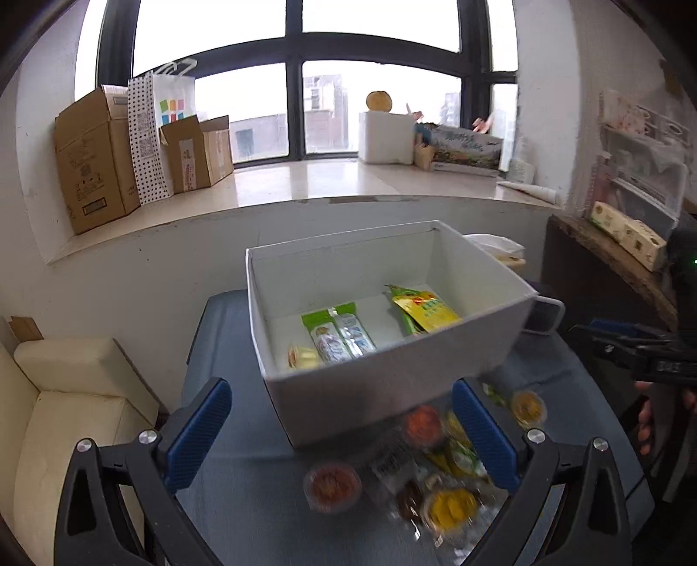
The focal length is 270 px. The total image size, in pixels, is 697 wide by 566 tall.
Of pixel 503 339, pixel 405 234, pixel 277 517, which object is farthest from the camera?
pixel 405 234

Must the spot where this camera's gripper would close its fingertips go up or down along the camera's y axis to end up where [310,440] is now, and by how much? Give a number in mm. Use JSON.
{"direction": "down", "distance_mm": 102}

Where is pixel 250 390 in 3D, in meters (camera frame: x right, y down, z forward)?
(-0.110, 0.105, 0.291)

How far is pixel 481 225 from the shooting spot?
0.54 metres

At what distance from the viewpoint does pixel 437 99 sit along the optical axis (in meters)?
0.81

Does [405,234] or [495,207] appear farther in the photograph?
[495,207]

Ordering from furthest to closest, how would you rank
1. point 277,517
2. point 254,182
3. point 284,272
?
point 254,182 > point 284,272 > point 277,517

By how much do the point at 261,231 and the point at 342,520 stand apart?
1.498ft

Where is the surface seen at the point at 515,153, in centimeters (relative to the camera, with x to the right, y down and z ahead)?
(56.8, -48.7, 64.8)

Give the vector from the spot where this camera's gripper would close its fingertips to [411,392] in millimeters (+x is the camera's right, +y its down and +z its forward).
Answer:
(65, 53, 112)

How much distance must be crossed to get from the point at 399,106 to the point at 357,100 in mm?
161

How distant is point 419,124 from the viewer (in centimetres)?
68.9

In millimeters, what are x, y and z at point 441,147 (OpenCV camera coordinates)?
(305, -479, 692)

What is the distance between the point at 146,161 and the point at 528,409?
941mm

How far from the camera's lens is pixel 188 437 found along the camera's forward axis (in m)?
0.07

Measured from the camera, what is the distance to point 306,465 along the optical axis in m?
0.22

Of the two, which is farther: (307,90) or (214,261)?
(307,90)

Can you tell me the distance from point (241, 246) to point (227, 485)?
1.321 feet

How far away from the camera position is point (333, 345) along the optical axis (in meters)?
0.32

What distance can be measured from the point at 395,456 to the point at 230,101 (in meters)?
1.10

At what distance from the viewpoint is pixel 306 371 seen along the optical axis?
171 millimetres

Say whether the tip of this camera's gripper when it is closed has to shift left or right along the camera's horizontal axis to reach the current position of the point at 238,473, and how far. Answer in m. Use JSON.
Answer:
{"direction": "left", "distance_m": 0.102}

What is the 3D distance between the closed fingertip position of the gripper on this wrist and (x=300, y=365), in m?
0.19

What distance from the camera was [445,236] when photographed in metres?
0.38

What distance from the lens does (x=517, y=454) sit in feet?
0.19

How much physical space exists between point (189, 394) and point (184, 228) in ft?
1.02

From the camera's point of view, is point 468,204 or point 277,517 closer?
point 277,517
